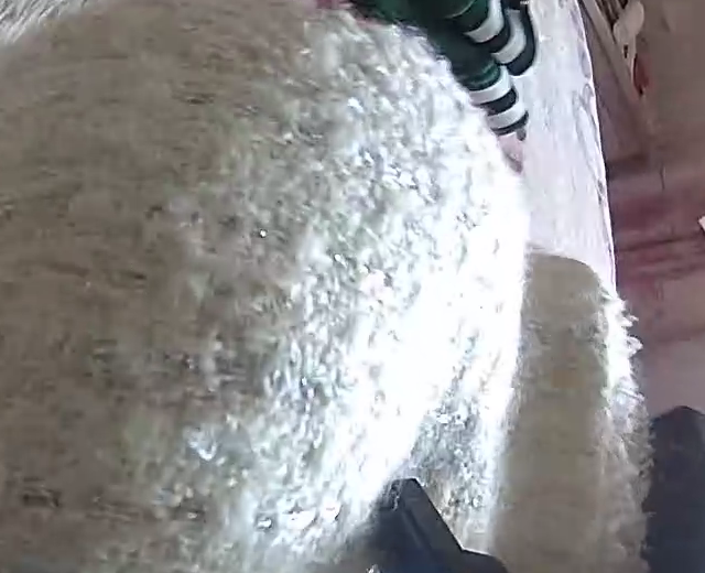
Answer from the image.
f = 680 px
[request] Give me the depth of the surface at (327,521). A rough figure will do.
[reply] 113 mm.
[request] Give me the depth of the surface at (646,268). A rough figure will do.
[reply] 1445 mm.
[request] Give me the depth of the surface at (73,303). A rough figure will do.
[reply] 95 mm.
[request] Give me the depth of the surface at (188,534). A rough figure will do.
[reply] 93 mm.
